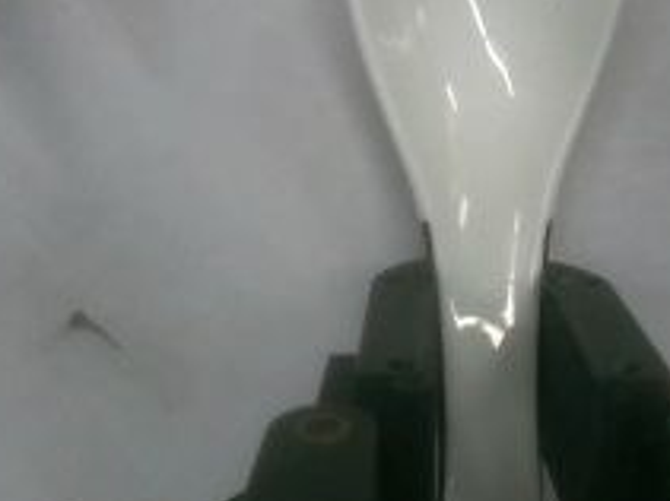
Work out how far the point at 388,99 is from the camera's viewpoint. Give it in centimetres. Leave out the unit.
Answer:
9.0
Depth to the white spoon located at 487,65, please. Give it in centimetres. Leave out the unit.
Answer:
8.7
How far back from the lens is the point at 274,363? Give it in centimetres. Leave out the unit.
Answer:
11.4
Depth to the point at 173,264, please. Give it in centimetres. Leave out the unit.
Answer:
11.8
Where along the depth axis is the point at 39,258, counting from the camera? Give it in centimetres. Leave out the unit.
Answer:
12.0
